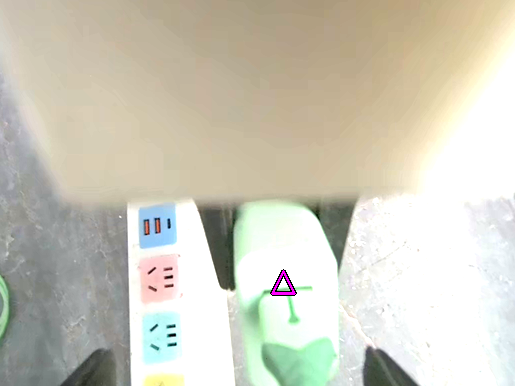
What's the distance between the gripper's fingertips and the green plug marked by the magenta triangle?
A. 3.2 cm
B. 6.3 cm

A. 3.2 cm

